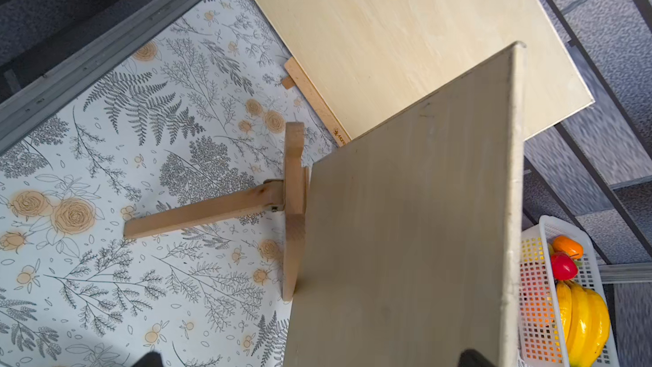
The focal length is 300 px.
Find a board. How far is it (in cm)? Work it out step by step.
Position in the image: (388, 11)
Endpoints: (277, 32), (556, 32)
Size in pixels = 556 − 277 = 279 px
Physical size ≈ 38.4 cm
Depth = focal length × physical size ÷ size in pixels = 300 × 38.4 ÷ 279 = 41.3 cm
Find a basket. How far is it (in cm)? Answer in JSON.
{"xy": [542, 338], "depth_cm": 66.0}
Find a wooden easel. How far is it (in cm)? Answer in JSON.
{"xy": [278, 195], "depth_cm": 25.5}
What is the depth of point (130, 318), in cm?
34.9
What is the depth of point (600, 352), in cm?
68.5
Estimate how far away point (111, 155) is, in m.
0.38
